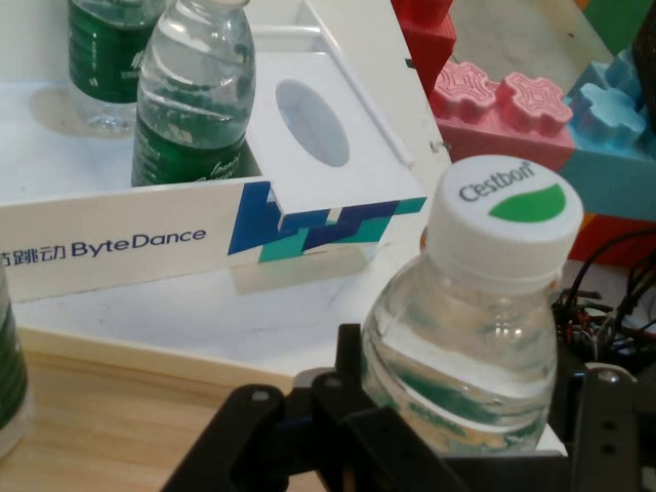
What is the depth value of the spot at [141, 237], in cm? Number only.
34.7

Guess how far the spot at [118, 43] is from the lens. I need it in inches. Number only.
15.3

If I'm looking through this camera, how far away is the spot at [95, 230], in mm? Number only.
328

